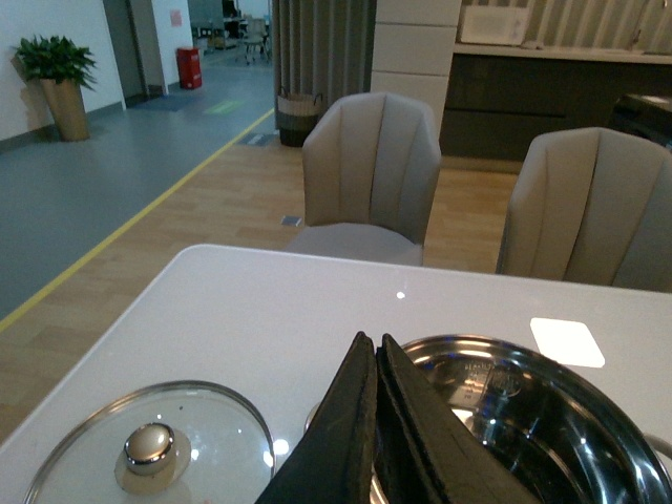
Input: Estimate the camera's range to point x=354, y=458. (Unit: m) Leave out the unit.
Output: 0.063
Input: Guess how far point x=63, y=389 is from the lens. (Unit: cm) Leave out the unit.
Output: 53.4
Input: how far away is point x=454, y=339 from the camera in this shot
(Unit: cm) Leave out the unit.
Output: 41.5
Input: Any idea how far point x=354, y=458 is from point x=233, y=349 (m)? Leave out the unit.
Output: 0.577
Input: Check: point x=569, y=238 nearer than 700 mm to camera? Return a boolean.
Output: false
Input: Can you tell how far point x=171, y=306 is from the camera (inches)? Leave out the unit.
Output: 27.2
